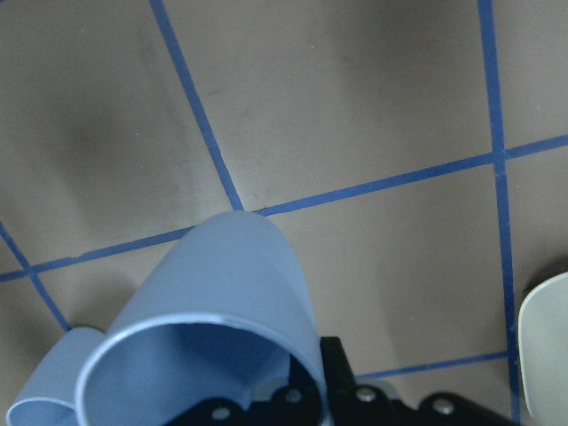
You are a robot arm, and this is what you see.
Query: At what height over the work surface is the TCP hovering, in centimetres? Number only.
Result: 23.2
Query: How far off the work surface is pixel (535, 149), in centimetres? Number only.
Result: 0.0
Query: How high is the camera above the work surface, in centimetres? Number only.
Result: 34.7
